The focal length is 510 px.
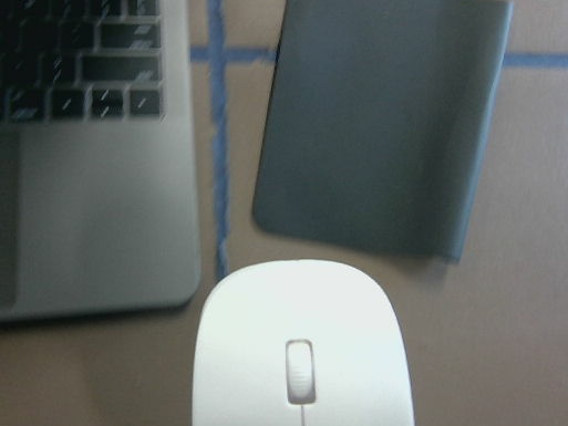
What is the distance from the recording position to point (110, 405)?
0.787ft

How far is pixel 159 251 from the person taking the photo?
0.842 ft

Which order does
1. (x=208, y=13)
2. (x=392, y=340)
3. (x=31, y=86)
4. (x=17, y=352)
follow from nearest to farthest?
1. (x=392, y=340)
2. (x=17, y=352)
3. (x=31, y=86)
4. (x=208, y=13)

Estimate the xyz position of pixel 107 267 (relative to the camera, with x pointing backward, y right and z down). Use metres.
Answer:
(-0.250, -0.086, 0.027)

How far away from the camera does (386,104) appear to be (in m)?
0.303

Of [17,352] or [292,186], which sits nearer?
[17,352]

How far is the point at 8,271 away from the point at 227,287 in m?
0.156

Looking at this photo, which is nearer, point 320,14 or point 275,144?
point 275,144

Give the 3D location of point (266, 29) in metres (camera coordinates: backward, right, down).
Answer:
(-0.299, -0.010, -0.107)

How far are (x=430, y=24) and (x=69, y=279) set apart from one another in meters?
0.254

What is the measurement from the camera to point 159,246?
25.7cm

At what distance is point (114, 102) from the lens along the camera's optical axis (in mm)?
265

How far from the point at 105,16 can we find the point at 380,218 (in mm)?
186

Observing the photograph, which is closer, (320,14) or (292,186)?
(292,186)

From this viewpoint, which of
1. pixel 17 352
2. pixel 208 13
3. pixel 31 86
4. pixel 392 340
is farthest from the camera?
pixel 208 13

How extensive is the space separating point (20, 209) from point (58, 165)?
1.10 inches

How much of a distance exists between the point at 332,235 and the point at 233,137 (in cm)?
7.6

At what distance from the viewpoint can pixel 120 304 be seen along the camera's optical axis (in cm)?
24.9

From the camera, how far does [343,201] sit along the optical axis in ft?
0.938

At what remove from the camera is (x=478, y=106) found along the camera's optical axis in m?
0.311

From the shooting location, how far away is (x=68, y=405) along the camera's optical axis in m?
0.236

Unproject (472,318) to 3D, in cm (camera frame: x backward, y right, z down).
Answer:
(-28.8, 10.3, 5.8)

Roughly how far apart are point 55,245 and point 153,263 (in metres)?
0.048
